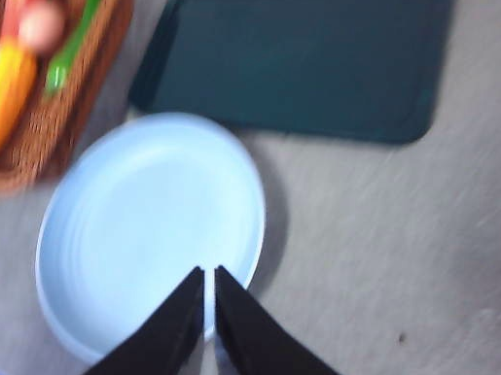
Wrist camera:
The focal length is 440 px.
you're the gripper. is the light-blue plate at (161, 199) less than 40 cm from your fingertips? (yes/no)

Yes

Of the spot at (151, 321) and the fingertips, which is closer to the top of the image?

The fingertips

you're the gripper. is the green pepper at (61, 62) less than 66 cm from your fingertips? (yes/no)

Yes

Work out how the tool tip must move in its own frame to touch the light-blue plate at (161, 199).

Left by 3.9 cm; down by 8.4 cm; forward by 23.7 cm

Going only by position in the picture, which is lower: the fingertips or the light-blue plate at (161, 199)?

The fingertips

